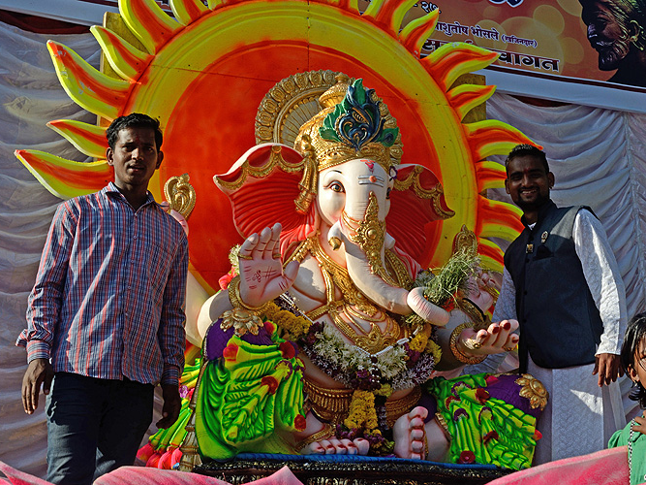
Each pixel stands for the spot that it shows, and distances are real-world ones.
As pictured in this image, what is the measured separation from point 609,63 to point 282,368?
12.5ft

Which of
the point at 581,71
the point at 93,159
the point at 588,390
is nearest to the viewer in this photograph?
the point at 588,390

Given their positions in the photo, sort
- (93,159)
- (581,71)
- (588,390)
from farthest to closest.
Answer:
(581,71) > (93,159) > (588,390)

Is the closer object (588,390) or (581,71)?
(588,390)

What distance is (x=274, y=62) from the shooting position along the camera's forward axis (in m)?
4.63

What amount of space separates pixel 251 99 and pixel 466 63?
4.56 ft

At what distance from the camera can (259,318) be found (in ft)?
11.6

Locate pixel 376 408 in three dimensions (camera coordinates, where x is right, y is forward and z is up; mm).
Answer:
(246, 3752, -767)

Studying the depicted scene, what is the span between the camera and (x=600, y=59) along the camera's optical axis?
589 cm

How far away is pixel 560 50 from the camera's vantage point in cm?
584

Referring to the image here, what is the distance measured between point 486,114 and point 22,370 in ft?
10.8

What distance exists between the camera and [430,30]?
4.95 metres

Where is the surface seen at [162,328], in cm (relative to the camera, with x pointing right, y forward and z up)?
(-62, 313, -33)

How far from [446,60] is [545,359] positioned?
204 centimetres

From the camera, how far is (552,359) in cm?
379

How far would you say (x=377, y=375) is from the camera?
12.1 ft

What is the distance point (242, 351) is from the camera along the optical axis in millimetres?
3395

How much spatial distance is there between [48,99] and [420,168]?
207 centimetres

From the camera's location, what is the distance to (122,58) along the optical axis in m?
4.22

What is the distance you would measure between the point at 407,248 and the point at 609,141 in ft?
7.05

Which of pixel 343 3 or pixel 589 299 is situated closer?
pixel 589 299

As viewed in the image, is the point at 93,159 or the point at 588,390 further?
the point at 93,159

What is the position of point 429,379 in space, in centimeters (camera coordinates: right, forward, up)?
(53, 406, -68)
